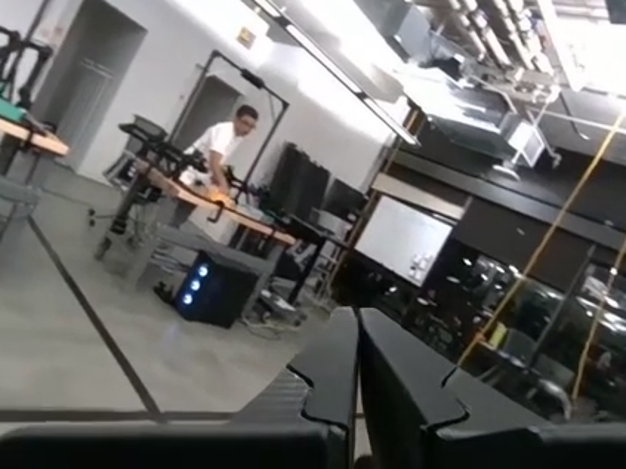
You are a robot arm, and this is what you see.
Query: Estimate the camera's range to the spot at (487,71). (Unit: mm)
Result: 3982 mm.
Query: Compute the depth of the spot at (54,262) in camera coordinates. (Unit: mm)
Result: 3099 mm.
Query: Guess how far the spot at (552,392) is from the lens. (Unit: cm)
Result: 365.5 cm.
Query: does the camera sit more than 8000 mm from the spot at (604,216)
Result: Nope.
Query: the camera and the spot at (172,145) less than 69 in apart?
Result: Nope.
